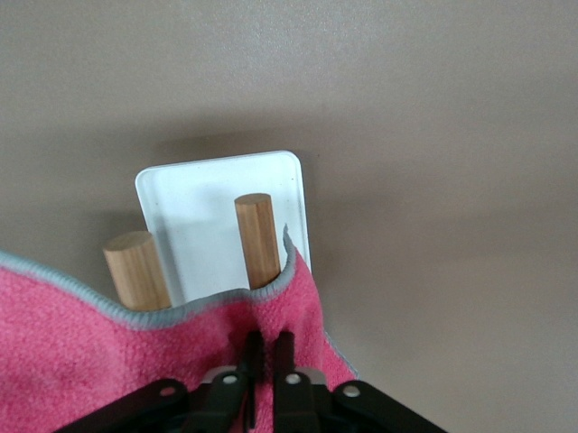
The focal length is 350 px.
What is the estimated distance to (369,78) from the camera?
0.724 ft

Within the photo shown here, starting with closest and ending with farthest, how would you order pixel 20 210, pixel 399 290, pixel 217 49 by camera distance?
pixel 217 49, pixel 20 210, pixel 399 290

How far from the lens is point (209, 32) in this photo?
202mm

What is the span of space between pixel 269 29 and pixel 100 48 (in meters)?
0.098

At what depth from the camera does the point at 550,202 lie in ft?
0.883

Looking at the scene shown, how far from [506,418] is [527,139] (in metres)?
0.294

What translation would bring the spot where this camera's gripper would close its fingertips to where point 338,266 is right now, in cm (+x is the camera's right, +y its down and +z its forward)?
(4.6, -2.7, 10.6)

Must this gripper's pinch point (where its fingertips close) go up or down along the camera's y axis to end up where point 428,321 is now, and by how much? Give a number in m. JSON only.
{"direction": "down", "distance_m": 0.025}

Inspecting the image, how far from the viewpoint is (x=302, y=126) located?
0.747 feet

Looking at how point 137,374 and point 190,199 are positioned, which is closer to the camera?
point 137,374

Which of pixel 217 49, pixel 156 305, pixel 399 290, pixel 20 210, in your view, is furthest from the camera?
pixel 399 290

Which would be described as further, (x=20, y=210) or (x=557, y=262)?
(x=557, y=262)

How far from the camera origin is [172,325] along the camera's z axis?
0.129 meters

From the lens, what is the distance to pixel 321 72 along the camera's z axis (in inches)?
8.52

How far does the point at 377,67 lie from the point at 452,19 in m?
0.052

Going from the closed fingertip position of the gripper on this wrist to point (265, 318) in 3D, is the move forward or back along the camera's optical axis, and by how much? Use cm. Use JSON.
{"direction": "back", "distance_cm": 2.3}

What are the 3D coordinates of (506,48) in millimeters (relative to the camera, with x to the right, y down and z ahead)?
(138, -111, 222)

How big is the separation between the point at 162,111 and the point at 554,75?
0.846 ft

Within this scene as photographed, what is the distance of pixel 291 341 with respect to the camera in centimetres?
14.9

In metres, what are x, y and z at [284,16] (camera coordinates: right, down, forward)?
(-0.004, -0.119, 0.203)

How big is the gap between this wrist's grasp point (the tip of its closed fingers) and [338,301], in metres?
0.129

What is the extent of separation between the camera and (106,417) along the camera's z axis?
0.317 ft

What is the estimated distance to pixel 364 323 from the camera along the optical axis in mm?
295

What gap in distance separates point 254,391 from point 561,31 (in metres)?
0.278

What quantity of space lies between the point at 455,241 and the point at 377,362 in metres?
0.129

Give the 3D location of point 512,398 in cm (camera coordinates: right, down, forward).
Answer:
(22.4, 18.0, 35.1)
